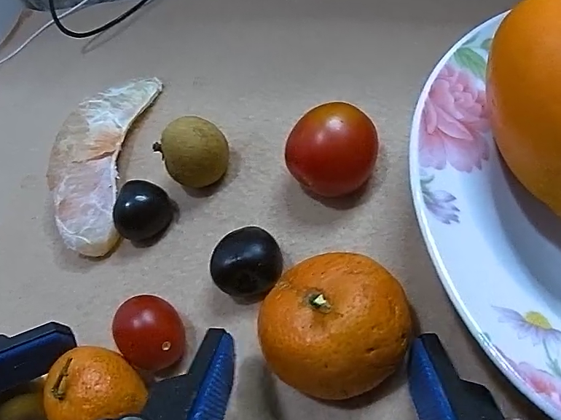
farther of the peeled citrus segment located at [81, 171] and the red tomato located at [332, 145]	The peeled citrus segment
estimated width of the red tomato located at [332, 145]	3.2 cm
Distance (the red tomato located at [332, 145], the peeled citrus segment located at [81, 171])	11.6 cm
